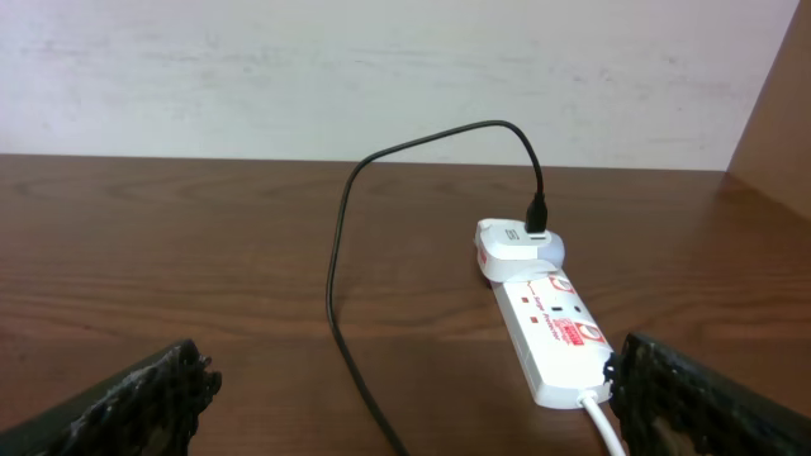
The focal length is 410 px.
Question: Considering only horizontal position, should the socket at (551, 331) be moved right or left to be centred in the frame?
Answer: left

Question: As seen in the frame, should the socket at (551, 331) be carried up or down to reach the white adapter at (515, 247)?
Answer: up

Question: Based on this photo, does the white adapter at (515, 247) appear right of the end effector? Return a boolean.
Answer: true

